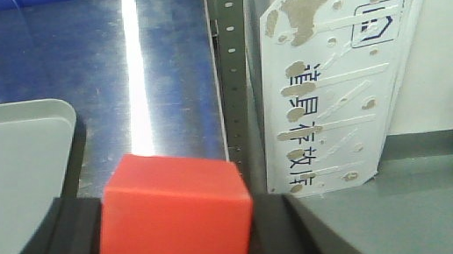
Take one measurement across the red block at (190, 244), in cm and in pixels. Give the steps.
True size ≈ 3.2 cm
Opposite edges: (101, 237), (247, 249)
Size in pixels = √((247 - 101)² + (249 - 237)²) = 146 px
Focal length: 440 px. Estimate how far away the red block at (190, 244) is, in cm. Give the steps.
Distance from the camera = focal length × true size / size in pixels = 440 × 3.2 / 146 = 9.6 cm
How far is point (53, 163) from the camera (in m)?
0.37
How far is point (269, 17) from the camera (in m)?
0.80
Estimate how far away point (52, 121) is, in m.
0.40
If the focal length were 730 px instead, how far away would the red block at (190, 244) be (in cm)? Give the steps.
Distance from the camera = focal length × true size / size in pixels = 730 × 3.2 / 146 = 16.0 cm
